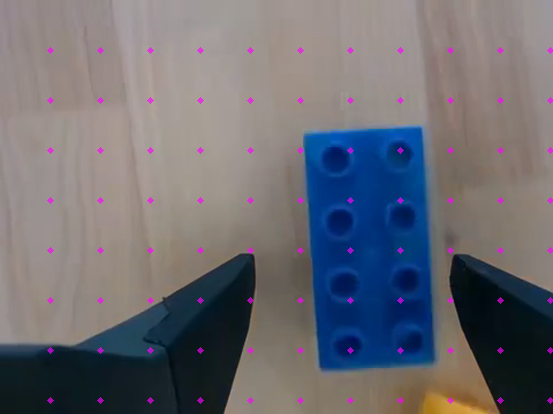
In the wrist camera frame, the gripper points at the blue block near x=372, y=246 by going up.
